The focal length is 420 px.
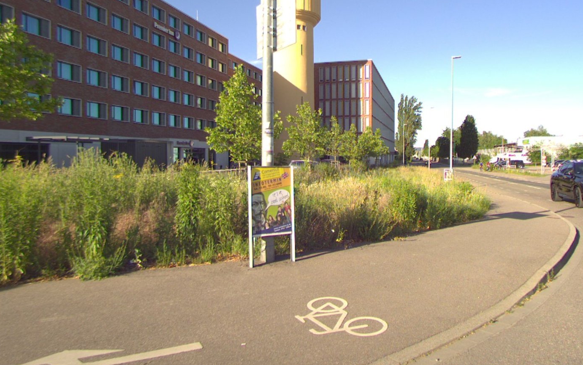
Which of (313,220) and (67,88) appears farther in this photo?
(67,88)

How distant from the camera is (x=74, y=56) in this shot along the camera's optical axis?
124 feet

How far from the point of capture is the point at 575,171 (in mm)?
16297

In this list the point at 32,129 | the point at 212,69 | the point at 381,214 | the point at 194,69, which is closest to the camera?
the point at 381,214

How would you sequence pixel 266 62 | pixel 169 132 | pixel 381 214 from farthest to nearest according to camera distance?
pixel 169 132
pixel 381 214
pixel 266 62

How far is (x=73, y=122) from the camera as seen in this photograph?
125 ft

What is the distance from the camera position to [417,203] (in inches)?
357

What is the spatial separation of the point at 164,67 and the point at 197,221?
159 feet

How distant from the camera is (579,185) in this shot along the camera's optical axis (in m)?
15.7

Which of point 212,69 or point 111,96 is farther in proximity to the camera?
point 212,69

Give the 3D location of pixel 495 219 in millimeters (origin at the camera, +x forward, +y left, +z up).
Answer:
(10341, -5075, -876)

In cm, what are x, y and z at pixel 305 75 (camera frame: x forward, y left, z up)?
(7286, -252, 1821)

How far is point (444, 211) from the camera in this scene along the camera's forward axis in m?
9.24

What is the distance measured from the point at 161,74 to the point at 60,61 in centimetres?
1423

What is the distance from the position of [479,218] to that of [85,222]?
8722 millimetres

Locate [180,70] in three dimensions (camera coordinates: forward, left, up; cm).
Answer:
(5403, 1432, 1398)

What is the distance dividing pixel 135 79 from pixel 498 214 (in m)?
42.7

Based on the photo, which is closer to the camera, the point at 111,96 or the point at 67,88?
the point at 67,88

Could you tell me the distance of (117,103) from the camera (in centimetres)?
4335

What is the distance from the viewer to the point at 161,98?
165ft

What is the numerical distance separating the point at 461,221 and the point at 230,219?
590cm

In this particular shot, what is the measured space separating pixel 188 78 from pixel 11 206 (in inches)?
2140

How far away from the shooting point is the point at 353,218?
7.20 m
